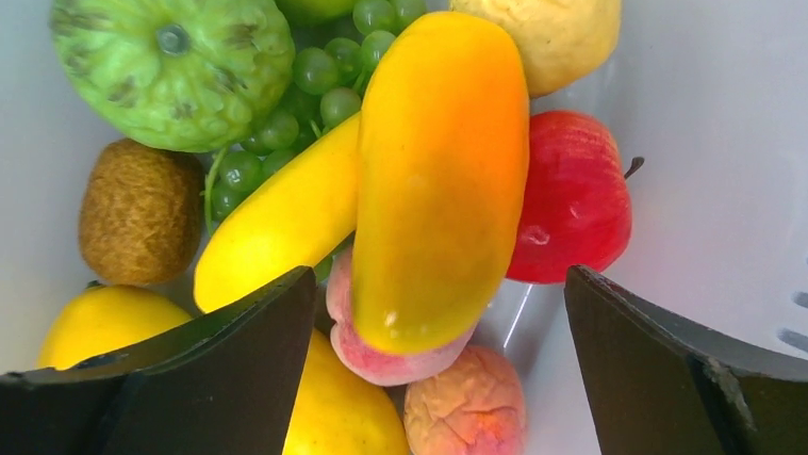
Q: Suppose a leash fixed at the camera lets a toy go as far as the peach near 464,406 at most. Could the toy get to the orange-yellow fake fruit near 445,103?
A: Yes
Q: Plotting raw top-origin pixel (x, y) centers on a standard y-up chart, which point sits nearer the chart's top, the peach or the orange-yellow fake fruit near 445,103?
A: The peach
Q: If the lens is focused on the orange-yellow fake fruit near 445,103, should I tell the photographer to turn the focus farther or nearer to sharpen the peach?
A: Farther
